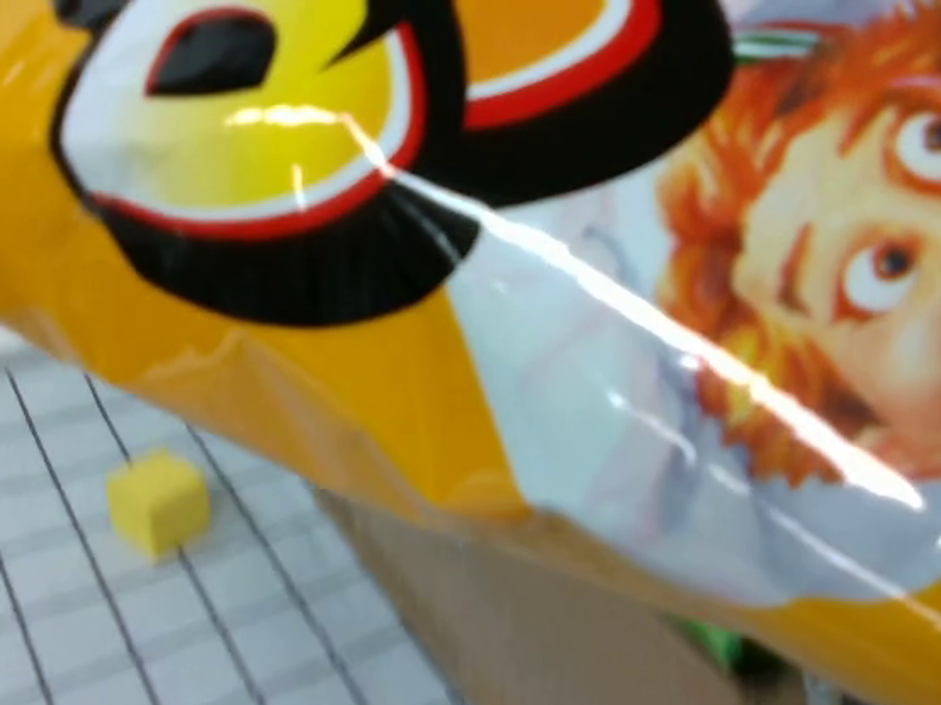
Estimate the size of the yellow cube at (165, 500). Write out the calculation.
Physical span ~ 4.9 cm
Endpoints: (114, 526), (205, 481)
Span in the image = sqrt((205 - 114)**2 + (526 - 481)**2) = 102 px
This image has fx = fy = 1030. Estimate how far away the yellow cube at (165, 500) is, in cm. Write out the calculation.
Distance = focal length * physical span / span in the image = 1030 * 4.9 / 102 = 49.5 cm
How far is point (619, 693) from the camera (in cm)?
36.6
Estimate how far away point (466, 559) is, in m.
0.429
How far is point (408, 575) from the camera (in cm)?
48.9
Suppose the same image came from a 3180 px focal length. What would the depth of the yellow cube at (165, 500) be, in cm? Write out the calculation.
Distance = focal length * physical span / span in the image = 3180 * 4.9 / 102 = 152.8 cm
